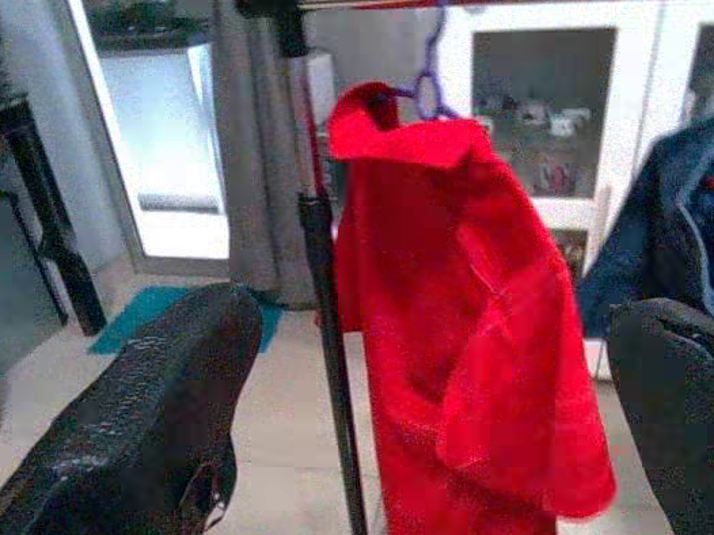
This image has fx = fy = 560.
real distance point (261,74) to point (299,30): 0.890 meters
distant one of point (511,109), point (132,410): point (511,109)
closest between point (261,74) and point (315,201): point (315,201)
3D distance between point (511,109) and point (201,504): 1.067 meters
depth to point (299,30): 0.424 meters
